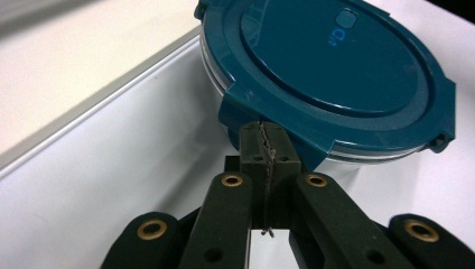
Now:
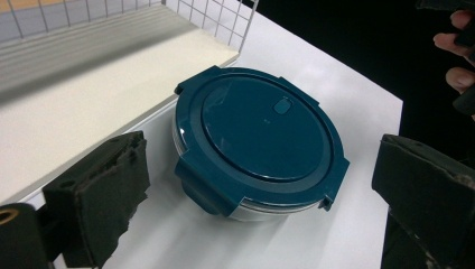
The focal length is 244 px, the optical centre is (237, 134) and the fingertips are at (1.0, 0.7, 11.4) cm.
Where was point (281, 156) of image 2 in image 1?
[367, 83]
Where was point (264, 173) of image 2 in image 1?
[352, 105]
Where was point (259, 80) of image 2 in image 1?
out of view
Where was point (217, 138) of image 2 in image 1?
[272, 62]
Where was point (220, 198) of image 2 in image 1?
[298, 145]
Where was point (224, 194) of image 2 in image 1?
[304, 138]
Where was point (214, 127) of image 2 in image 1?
[263, 48]
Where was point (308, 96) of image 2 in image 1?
[373, 7]
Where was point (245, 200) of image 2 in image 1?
[336, 144]
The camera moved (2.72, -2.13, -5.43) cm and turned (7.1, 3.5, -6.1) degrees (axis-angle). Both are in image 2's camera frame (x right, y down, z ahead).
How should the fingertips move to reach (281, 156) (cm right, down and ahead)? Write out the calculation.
In image 1: (367, 83)
Lens distortion: small
Corrected for the turn = (367, 83) rotated by (-7.1, -3.5, 6.1) degrees = (350, 128)
Parallax in x = 350 - 281 = 69 px
Pixels from centre = 350 - 237 = 113 px
Depth = (focal length * move right - pixels from centre * move ahead) / parallax = (244 * 2.72 - 113 * (-5.43)) / 69 = (663.68 - (-613.59)) / 69 = 1277.27 / 69 = 18.5 cm
Right of the camera = (x - centre x) * depth / focal length = (281 - 237) * 18.5 / 244 = 3.3 cm
Down from the camera = (y - centre y) * depth / focal length = (156 - 134) * 18.5 / 244 = 1.7 cm
Offset = (right, down, depth) - fingertips = (3.3, 1.7, 18.5) - (1.0, 0.7, 11.4) = (2.3, 1.0, 7.1) cm
Is that point where the fingertips would close? no
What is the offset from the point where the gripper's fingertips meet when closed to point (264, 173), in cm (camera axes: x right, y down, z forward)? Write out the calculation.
In image 1: (352, 105)
Lens distortion: small
Corrected for the turn = (352, 105) rotated by (-7.1, -3.5, 6.1) degrees = (335, 147)
Parallax in x = 335 - 264 = 71 px
Pixels from centre = 335 - 237 = 98 px
Depth = (focal length * move right - pixels from centre * move ahead) / parallax = (244 * 2.72 - 98 * (-5.43)) / 71 = (663.68 - (-532.14)) / 71 = 1195.82 / 71 = 16.8 cm
Right of the camera = (x - centre x) * depth / focal length = (264 - 237) * 16.8 / 244 = 1.9 cm
Down from the camera = (y - centre y) * depth / focal length = (173 - 134) * 16.8 / 244 = 2.7 cm
Offset = (right, down, depth) - fingertips = (1.9, 2.7, 16.8) - (1.0, 0.7, 11.4) = (0.9, 2.0, 5.4) cm
Is that point where the fingertips would close? no
